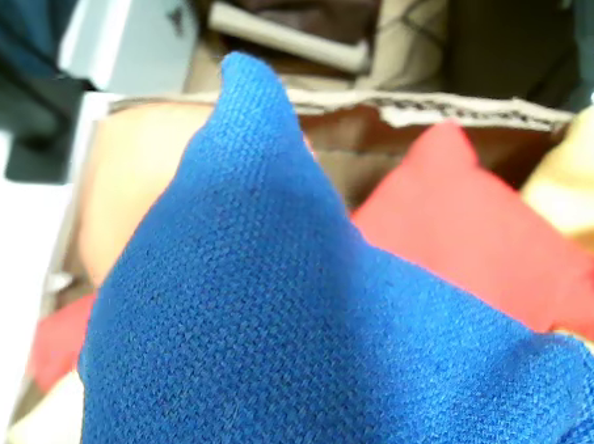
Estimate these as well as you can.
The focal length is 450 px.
Comparing how far the box seen at (451, 115) and pixel (54, 184) are from the camera, the farther is pixel (54, 184).
Comparing how far pixel (530, 139) and pixel (456, 15) are from the camera, the farther is pixel (456, 15).
The actual distance between pixel (99, 203) and the box seen at (451, 115) is close to 4.0 in.
Taking depth into account, pixel (530, 139) and pixel (456, 15) are 19.3 in apart.
Along the camera's viewing axis, pixel (592, 190) is 4.6 in out.
The actual distance between pixel (88, 237) and pixel (592, 190) is close to 5.4 in.
